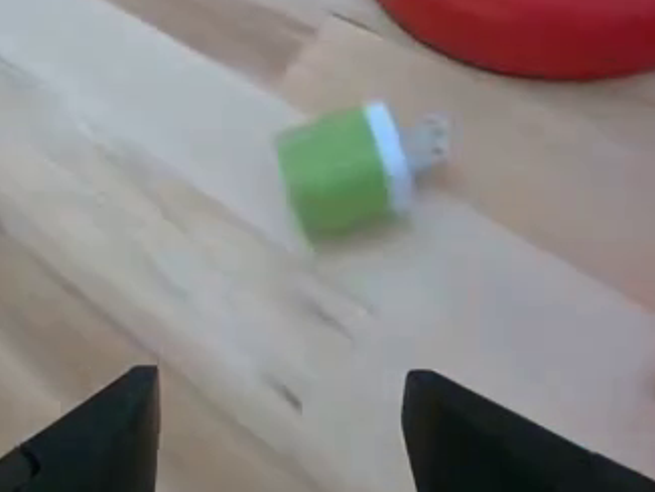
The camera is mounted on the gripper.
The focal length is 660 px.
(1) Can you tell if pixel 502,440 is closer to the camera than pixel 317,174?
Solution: Yes.
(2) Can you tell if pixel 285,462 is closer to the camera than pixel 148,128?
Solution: Yes.
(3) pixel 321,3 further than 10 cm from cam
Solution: Yes.
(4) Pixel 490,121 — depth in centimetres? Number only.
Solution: 22
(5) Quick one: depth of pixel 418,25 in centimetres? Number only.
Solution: 23
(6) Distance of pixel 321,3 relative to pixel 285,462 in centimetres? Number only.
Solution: 16
